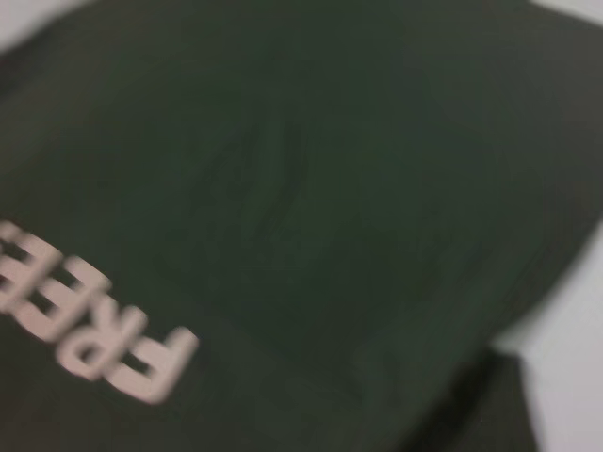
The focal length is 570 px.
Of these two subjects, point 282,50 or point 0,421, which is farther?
point 282,50

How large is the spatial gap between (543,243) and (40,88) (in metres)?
0.44

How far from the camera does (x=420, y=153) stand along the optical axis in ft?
1.51

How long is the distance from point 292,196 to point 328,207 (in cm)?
2.9

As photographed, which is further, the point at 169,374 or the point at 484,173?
the point at 484,173

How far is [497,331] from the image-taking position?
357 millimetres

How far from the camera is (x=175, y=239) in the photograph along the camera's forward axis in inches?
15.83

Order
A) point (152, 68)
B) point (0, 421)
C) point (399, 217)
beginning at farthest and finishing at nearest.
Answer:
1. point (152, 68)
2. point (399, 217)
3. point (0, 421)

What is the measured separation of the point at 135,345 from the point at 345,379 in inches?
5.06

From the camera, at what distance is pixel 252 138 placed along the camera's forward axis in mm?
471

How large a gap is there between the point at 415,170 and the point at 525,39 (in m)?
0.23

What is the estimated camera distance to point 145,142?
1.535 ft

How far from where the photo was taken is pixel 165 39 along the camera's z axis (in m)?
0.56

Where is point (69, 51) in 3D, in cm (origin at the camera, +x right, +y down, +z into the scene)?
(-22.7, -16.8, 55.0)

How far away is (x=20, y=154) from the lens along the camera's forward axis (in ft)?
1.50

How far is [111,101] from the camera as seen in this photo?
0.50 meters

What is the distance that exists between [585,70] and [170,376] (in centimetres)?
45.5

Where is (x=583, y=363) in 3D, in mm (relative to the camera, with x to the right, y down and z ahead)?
(166, 82, 347)

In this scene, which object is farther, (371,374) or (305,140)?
(305,140)

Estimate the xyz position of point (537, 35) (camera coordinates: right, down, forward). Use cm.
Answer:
(22.8, -19.0, 57.0)

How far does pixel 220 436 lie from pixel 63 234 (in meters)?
0.19

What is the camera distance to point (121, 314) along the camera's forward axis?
36.2 cm

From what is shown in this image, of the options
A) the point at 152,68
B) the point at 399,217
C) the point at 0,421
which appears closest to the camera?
the point at 0,421
